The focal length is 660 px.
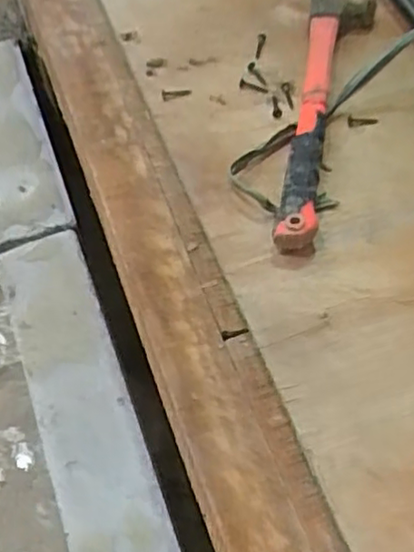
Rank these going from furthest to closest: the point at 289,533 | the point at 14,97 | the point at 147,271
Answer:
the point at 14,97
the point at 147,271
the point at 289,533

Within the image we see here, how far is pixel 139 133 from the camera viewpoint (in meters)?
0.514

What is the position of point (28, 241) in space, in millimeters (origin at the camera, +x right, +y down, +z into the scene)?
(-159, -30, 590)

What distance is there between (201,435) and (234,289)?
0.104 m

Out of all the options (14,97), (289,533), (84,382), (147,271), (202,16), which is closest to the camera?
(289,533)

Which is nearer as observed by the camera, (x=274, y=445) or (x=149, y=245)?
(x=274, y=445)

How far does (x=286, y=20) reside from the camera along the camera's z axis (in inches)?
23.21

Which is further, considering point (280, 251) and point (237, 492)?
point (280, 251)

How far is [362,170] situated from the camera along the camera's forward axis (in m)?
0.489

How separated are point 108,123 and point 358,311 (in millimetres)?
241

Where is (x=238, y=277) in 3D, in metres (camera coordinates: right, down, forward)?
(0.021, 0.001, 0.440)

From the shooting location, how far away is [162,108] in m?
0.525

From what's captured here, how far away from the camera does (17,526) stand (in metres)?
1.197

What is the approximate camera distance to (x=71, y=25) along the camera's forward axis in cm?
58.1

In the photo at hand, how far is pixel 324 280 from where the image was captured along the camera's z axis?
435 mm

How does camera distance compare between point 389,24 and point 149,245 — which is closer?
point 149,245

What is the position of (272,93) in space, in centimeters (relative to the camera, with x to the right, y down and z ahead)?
(5.2, -14.3, 53.2)

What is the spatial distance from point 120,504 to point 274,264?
203 mm

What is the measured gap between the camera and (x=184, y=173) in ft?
1.594

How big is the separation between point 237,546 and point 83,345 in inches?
9.17

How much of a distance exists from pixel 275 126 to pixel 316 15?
0.117 m

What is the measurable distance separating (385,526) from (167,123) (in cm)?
33.1

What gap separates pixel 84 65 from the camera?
56.1 centimetres
